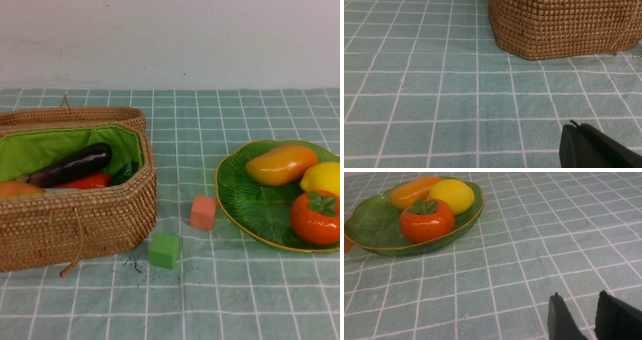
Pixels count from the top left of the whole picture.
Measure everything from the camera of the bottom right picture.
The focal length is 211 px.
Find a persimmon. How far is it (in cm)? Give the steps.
Position in the image: (426, 221)
Edge pixels: (400, 229), (451, 209)
Size in the image = √((451 - 400)² + (229 - 209)²) = 55 px
True size ≈ 8.4 cm
Depth = focal length × true size / size in the image = 211 × 8.4 / 55 = 32.2 cm
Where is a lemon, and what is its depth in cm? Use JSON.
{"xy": [451, 193], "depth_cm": 37.3}
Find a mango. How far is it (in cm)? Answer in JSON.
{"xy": [411, 189], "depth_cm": 41.4}
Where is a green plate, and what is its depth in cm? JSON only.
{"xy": [371, 228], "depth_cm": 40.4}
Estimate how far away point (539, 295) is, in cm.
26.4
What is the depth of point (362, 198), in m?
0.527
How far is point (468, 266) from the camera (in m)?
0.313
